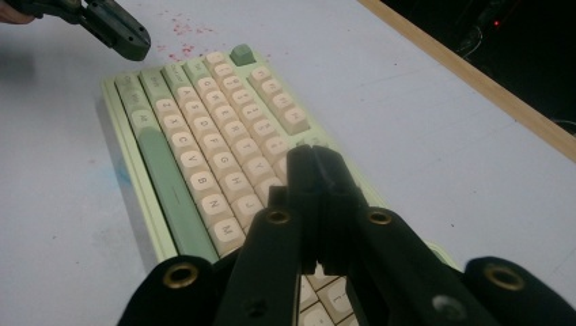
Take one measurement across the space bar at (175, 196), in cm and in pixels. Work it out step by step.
Physical size ≈ 1.7 cm
Edge pixels: (160, 203), (187, 191)
Size in the image = sqrt((187 - 160)^2 + (203 - 191)^2) = 30 px
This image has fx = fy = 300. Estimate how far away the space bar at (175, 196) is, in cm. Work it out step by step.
Depth = focal length * physical size / size in the image = 300 * 1.7 / 30 = 17.0 cm
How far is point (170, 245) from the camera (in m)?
0.165
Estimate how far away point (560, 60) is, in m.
1.343
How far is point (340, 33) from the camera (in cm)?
41.1
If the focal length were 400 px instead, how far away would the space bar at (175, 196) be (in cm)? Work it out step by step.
Depth = focal length * physical size / size in the image = 400 * 1.7 / 30 = 22.7 cm
